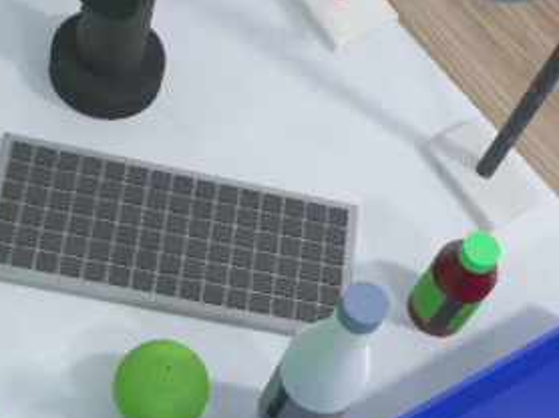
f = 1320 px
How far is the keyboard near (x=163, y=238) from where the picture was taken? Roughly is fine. It's 1.07 m away.
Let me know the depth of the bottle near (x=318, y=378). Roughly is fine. It's about 0.88 m away.
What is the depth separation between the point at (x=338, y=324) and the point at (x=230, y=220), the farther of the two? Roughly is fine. Around 0.25 m deeper.
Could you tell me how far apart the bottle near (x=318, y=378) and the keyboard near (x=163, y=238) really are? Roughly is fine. About 0.24 m apart.
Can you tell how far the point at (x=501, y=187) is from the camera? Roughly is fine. About 1.17 m from the camera.
